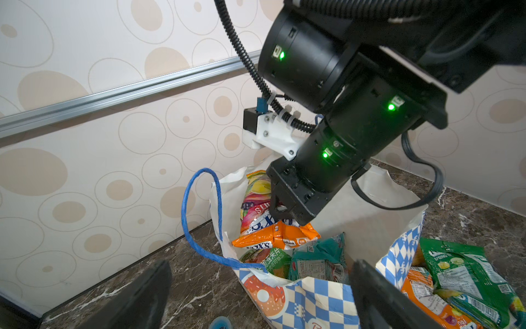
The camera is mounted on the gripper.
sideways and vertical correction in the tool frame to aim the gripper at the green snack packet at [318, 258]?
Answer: The sideways and vertical offset from the gripper's axis to the green snack packet at [318, 258] is 12.1 centimetres to the right and 25.0 centimetres down.
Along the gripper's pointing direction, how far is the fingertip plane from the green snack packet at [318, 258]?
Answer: The green snack packet at [318, 258] is 19.6 centimetres ahead.
